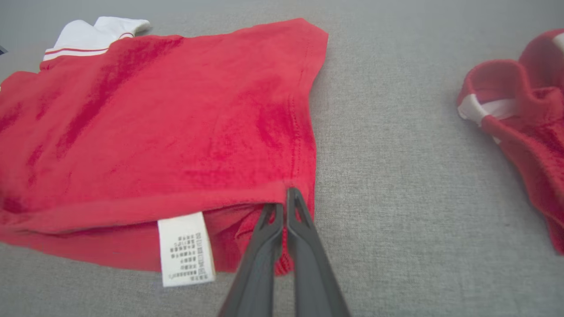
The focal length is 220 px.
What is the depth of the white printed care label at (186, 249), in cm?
10.4
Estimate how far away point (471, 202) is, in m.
0.13
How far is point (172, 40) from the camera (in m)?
0.24
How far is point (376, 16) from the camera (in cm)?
23.2
